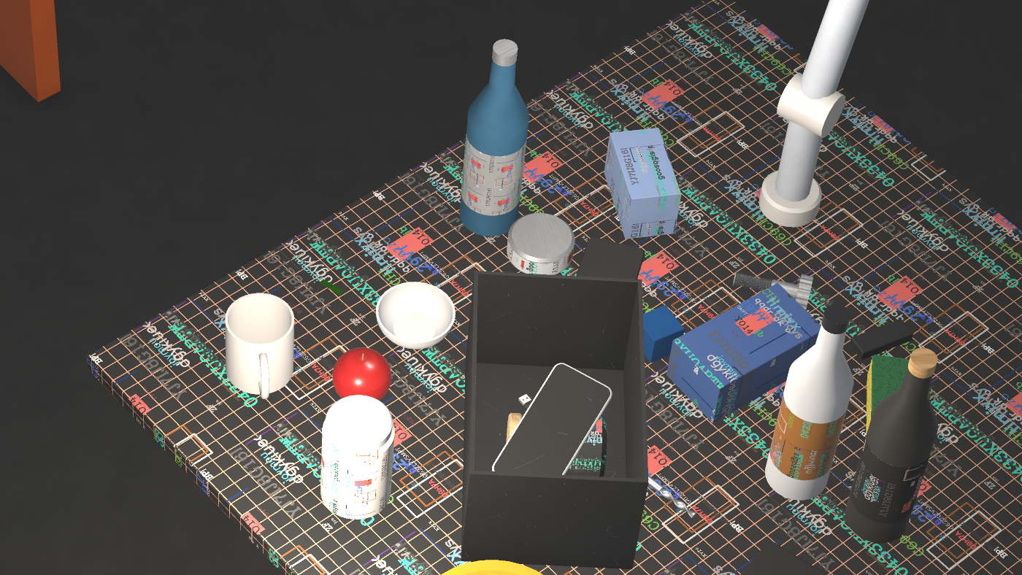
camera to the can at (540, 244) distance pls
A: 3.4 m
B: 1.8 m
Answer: A
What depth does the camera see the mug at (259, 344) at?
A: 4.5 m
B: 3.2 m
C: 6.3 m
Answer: B
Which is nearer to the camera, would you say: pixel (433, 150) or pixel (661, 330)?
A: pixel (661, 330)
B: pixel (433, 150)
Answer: A
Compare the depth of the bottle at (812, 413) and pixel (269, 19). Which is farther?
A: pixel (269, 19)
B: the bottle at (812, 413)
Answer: A
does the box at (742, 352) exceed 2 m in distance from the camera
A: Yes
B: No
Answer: A
